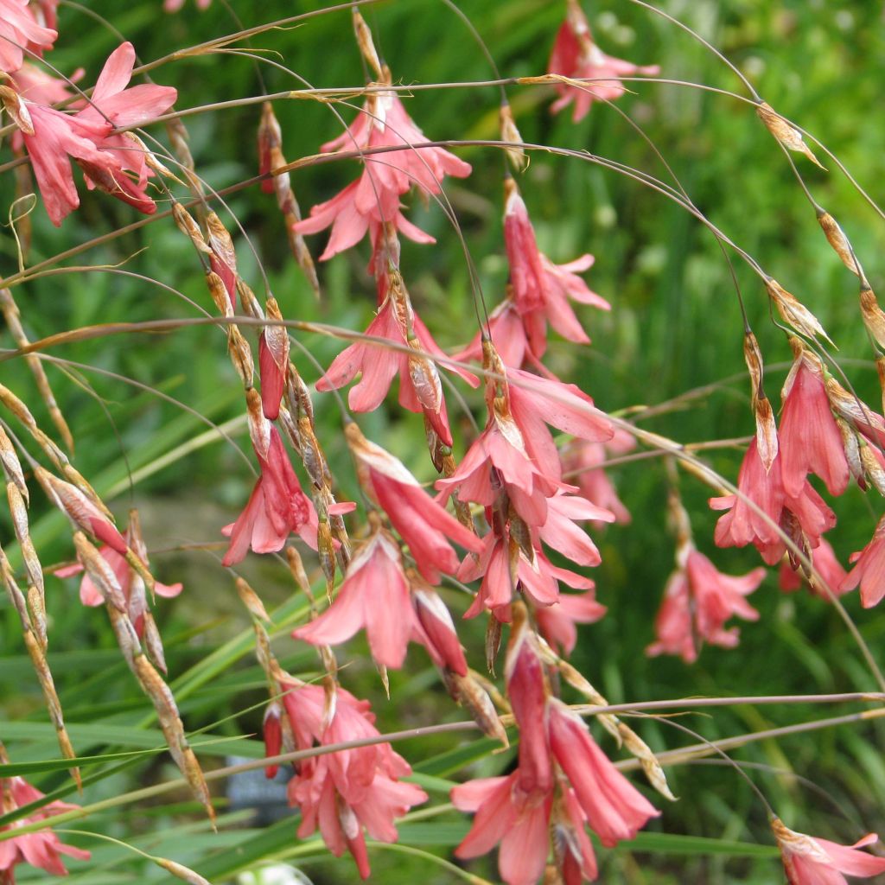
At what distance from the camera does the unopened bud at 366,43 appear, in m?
0.393 metres
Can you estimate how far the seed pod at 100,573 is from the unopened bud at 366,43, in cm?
14.5 centimetres
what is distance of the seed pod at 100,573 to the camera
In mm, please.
325 millimetres
